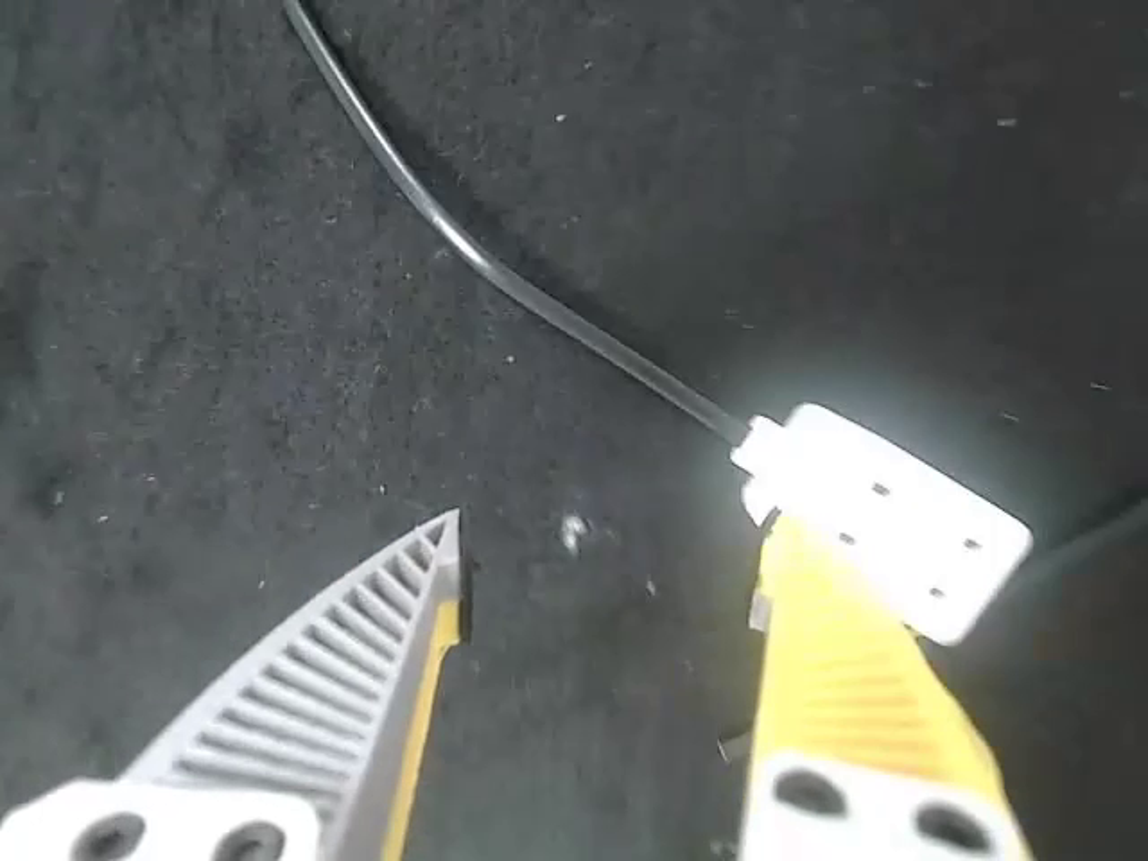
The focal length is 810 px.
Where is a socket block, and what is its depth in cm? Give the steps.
Location: (890, 515)
Endpoints: (751, 429), (994, 594)
Size in pixels = sqrt((994 - 751)^2 + (594 - 429)^2) = 294 px
Physical size ≈ 5.5 cm
Distance from the camera = focal length * physical size / size in pixels = 810 * 5.5 / 294 = 15.2 cm
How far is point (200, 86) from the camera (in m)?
0.166
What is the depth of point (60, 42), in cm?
16.4
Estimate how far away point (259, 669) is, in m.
0.092
